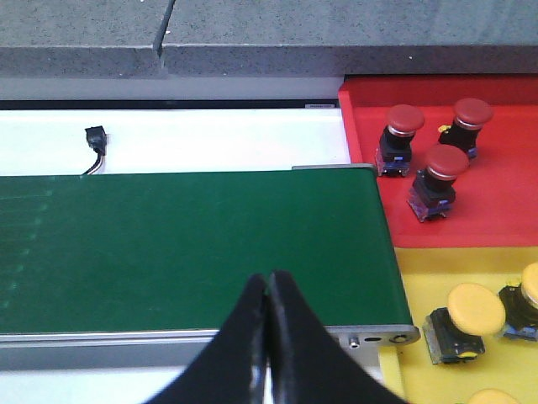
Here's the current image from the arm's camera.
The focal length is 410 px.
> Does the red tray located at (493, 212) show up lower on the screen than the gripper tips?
No.
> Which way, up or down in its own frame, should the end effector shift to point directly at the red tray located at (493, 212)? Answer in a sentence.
To aim directly at the red tray located at (493, 212), the end effector must shift, in its own frame, down.
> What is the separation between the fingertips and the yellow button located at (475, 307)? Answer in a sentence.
The yellow button located at (475, 307) is located 22.4 centimeters from the end effector's fingertips.
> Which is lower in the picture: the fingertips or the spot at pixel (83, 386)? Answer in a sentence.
In the picture, the spot at pixel (83, 386) appears lower than the fingertips.
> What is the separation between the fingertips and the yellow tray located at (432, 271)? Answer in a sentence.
The yellow tray located at (432, 271) is located 31.0 centimeters from the end effector's fingertips.
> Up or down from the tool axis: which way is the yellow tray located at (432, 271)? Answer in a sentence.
To aim directly at the yellow tray located at (432, 271), the end effector must shift, in its own frame, down.
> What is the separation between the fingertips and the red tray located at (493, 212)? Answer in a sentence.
The red tray located at (493, 212) is located 38.8 centimeters from the end effector's fingertips.
